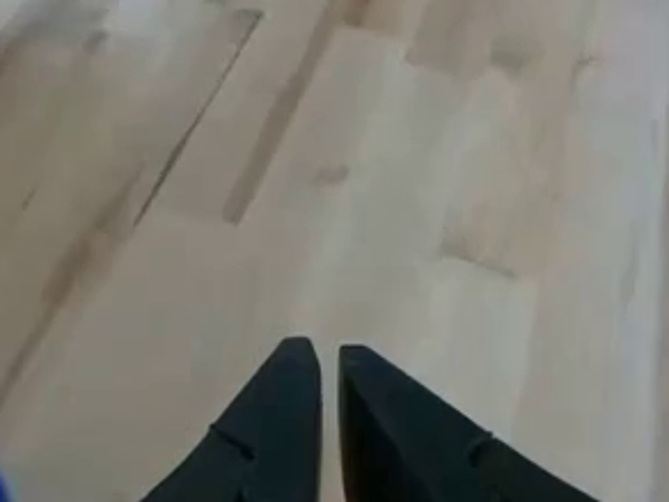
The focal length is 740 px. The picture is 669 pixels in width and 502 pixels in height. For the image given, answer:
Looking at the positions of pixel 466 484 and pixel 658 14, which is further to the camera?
pixel 658 14

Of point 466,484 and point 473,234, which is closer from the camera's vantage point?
point 466,484

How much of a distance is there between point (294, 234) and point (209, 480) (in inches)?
10.62

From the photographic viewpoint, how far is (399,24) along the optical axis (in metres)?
0.436

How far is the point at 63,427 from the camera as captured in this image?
270 mm

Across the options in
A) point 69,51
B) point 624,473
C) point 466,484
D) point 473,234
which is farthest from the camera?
point 69,51

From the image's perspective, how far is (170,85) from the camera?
38.9cm

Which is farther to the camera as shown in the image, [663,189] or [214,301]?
[663,189]

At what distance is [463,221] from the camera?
34.5 cm

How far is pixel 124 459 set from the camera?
265mm

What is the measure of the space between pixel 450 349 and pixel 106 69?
237 millimetres

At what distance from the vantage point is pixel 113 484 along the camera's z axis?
259 millimetres

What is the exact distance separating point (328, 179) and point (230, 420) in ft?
0.924

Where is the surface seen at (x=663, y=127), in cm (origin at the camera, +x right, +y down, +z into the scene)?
(16.5, -6.3, 39.2)

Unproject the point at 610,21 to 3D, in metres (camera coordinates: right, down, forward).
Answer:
(0.159, -0.134, 0.447)

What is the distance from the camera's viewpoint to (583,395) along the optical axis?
295 millimetres

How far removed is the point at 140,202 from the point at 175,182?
0.064 ft

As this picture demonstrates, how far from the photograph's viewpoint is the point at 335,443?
27.5cm

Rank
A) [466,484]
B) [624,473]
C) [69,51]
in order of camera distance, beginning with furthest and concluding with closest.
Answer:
[69,51]
[624,473]
[466,484]

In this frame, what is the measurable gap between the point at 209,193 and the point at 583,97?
205 mm

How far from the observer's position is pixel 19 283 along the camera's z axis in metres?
0.306

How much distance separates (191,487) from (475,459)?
27mm

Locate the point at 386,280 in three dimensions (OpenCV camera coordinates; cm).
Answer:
(2.1, 1.3, 32.1)
